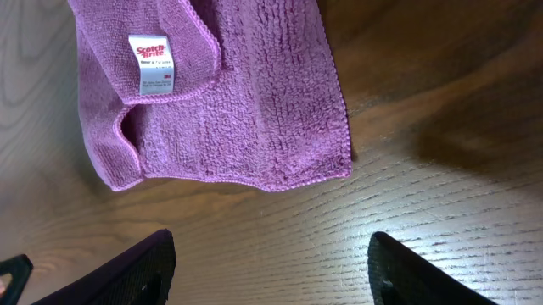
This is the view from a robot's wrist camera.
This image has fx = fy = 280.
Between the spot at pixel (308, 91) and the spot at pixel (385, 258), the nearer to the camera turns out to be the spot at pixel (385, 258).
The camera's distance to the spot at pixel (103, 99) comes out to two hundred three millimetres.
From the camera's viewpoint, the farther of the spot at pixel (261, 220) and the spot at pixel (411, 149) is the spot at pixel (261, 220).
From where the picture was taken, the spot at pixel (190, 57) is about one hundred fifty-eight millimetres away.
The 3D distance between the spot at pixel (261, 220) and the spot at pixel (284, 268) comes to thirty-three millimetres.
